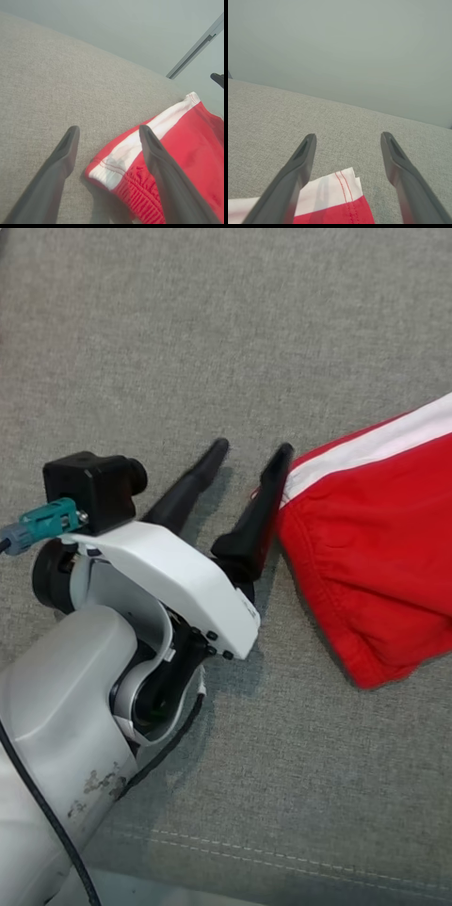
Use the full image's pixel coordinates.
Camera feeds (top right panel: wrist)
Prompt: What is the Euclidean distance between pixel (x=281, y=199) and pixel (x=249, y=40)? I need it in centimetres. A rough figure will do.
Response: Looks like 70 cm.

Prompt: What is the Euclidean distance between pixel (x=240, y=101) and pixel (x=288, y=10)? I need it in centimetres. A rough figure will do.
Response: Looks like 36 cm.

Prompt: What is the Euclidean distance between pixel (x=350, y=79) and pixel (x=247, y=87)? I need it in centimetres. A rough figure will do.
Response: Looks like 33 cm.

Prompt: Where along the depth axis is pixel (x=281, y=199), counting from the camera? I need it in centimetres. A rough figure will do.
Response: I'd estimate 6 cm.

Prompt: What's the distance to pixel (x=350, y=79) from the camera position? I need it in centimetres. A rough figure will do.
Response: Approximately 55 cm.

Prompt: is pixel (x=288, y=10) nearer to camera compared to pixel (x=249, y=40)
Answer yes or no.
Response: yes

Prompt: Depth-wise, pixel (x=240, y=101) or pixel (x=438, y=69): which comes first?
Response: It looks like pixel (x=240, y=101) is nearer.

